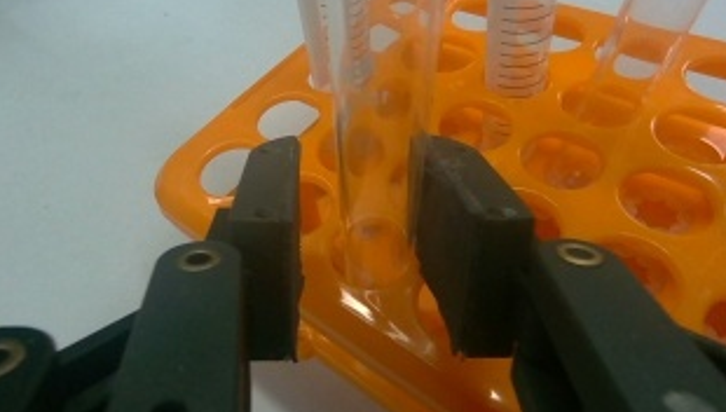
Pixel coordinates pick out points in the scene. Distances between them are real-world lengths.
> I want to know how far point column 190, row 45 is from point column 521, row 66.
About 18.3 cm apart.
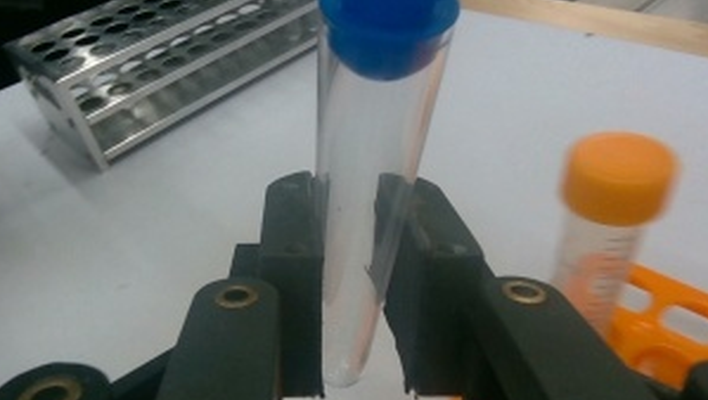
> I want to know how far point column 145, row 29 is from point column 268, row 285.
About 34.0 cm apart.
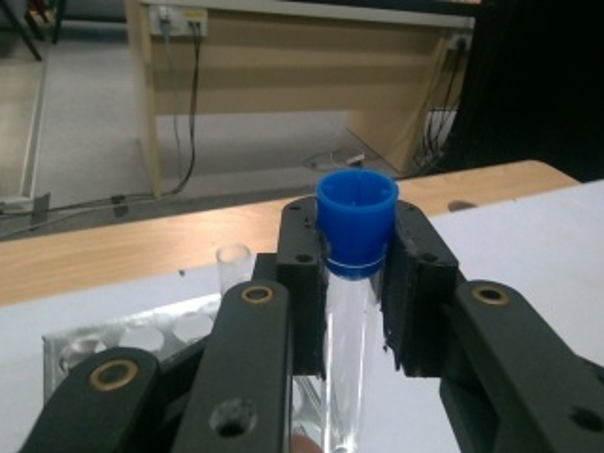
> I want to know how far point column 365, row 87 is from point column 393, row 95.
About 15.3 cm apart.
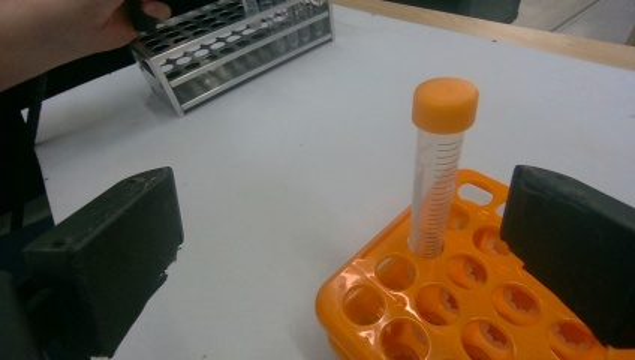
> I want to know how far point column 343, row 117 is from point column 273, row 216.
About 13.5 cm apart.
